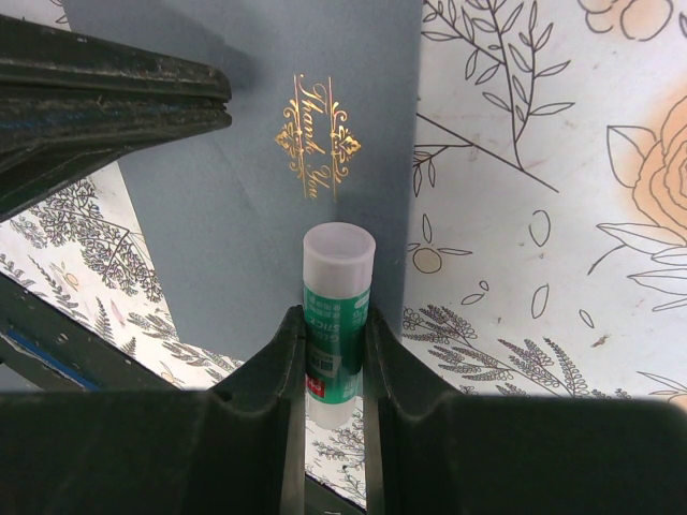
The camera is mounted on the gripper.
the camera and the surface at [92, 357] more than 0.7 meters apart? Write 1 for yes and 0 for no.

0

The surface at [342, 461]: more than 0.36 meters from the lens or not? Write 1 for yes and 0 for no.

0

Depth comparison between the surface at [553, 229] and the surface at [497, 351]: which is farther?

surface at [497, 351]

